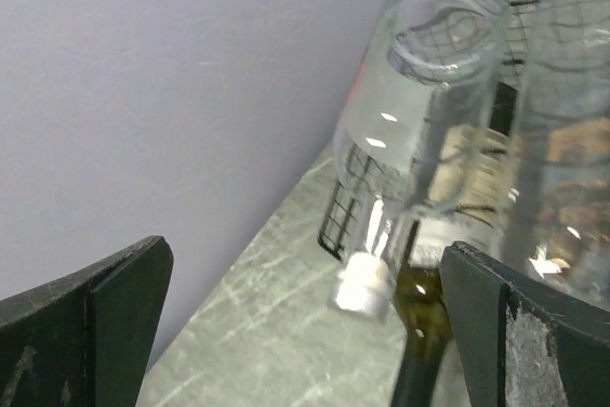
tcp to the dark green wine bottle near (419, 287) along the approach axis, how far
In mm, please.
About 84mm
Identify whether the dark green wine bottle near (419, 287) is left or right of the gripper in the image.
Right
